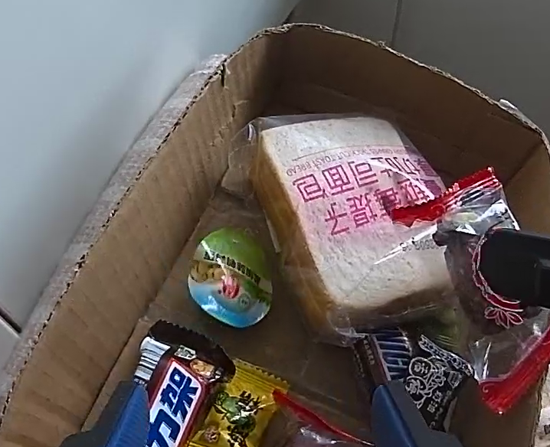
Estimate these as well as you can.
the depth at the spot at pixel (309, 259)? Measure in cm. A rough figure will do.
around 19 cm
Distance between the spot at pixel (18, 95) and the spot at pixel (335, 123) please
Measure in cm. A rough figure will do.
around 15 cm
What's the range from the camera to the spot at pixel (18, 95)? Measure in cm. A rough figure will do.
around 16 cm
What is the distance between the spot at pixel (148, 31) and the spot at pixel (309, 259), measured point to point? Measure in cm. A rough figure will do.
around 15 cm
